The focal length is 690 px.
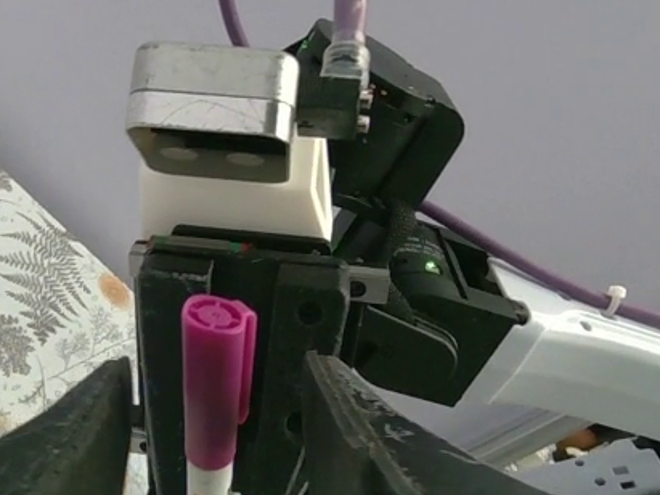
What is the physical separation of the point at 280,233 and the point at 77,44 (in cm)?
48.3

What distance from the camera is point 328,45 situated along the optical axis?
195mm

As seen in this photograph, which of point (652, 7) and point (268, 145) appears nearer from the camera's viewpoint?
point (268, 145)

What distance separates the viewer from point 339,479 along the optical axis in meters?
0.10

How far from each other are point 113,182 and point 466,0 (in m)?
0.36

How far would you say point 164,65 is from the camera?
0.551ft

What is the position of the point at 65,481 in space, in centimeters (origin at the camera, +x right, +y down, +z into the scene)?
(-3.1, 2.7, 7.5)

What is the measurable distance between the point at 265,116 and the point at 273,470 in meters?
0.10

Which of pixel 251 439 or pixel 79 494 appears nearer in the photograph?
pixel 79 494

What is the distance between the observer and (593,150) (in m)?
0.66

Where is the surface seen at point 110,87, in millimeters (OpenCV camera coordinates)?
(-204, -148, 625)

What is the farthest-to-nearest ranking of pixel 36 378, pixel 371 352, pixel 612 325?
pixel 36 378, pixel 612 325, pixel 371 352

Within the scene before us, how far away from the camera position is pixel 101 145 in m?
0.65

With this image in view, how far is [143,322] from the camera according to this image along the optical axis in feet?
0.63

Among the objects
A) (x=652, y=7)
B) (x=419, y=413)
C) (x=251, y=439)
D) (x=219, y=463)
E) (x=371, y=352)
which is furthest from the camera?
(x=419, y=413)

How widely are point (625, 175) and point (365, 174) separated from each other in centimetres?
47.4

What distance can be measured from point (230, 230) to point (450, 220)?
6.63 inches

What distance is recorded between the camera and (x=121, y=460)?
0.362 ft

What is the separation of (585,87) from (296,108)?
516 millimetres

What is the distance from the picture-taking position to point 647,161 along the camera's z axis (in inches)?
26.32

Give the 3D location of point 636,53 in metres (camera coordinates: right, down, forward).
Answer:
(0.253, -0.161, 0.626)

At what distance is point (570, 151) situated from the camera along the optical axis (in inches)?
26.11

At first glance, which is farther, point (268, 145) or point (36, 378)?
point (36, 378)
